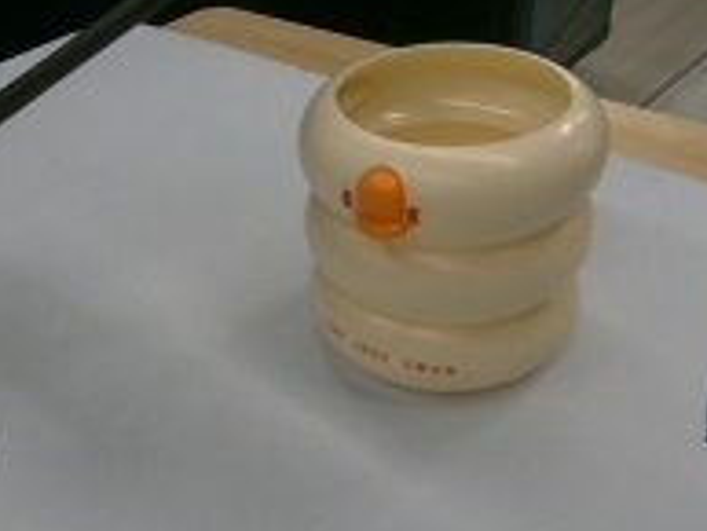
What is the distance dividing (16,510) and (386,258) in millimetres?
150

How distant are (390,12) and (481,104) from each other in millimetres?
1205

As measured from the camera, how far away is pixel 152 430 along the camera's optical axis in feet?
0.933

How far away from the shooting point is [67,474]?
269mm

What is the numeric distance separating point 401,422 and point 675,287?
0.454ft

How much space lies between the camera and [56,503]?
258 millimetres

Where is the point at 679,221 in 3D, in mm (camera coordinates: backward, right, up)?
(-382, 150, 20)

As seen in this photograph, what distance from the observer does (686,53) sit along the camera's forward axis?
2251 millimetres

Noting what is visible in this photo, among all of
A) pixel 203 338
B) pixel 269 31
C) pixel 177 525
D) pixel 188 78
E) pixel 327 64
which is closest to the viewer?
pixel 177 525

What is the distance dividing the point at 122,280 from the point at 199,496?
0.433 ft

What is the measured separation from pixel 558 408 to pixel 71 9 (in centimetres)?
127.1

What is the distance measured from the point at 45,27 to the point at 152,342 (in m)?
1.153

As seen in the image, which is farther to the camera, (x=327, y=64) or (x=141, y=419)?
(x=327, y=64)

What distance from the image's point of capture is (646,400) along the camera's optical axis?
0.292 m

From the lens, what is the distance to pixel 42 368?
0.312 meters

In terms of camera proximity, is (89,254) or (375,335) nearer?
(375,335)

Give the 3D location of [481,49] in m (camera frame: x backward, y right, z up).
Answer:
(-0.301, 0.046, 0.079)

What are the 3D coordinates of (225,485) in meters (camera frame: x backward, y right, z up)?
(-0.264, -0.044, -0.074)

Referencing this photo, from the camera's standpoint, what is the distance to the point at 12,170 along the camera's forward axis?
0.441m

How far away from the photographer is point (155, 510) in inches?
10.08

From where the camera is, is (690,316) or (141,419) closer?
(141,419)

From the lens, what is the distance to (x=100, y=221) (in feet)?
1.304

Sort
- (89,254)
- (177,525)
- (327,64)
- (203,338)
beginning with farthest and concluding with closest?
(327,64), (89,254), (203,338), (177,525)
